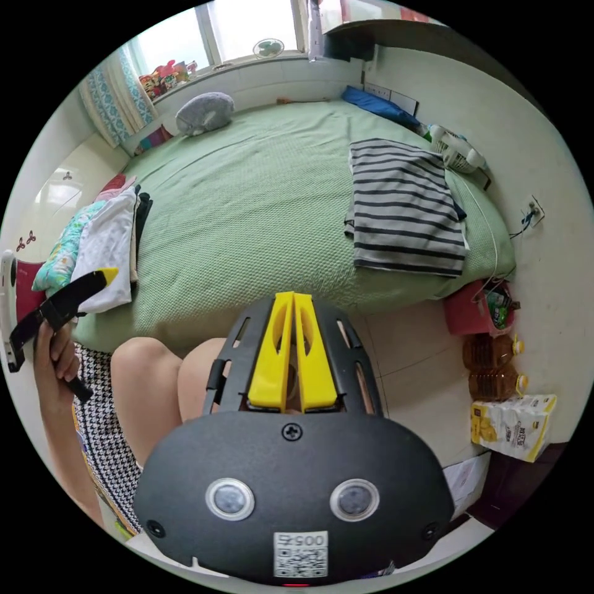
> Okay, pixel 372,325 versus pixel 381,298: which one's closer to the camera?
pixel 381,298
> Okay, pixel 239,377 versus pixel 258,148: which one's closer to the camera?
pixel 239,377
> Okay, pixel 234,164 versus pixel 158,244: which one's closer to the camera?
pixel 158,244
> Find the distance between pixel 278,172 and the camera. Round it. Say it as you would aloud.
thirty-eight centimetres
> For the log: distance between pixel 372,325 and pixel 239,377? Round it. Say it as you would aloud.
seventy-one centimetres
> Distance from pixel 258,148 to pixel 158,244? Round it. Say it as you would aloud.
forty-four centimetres
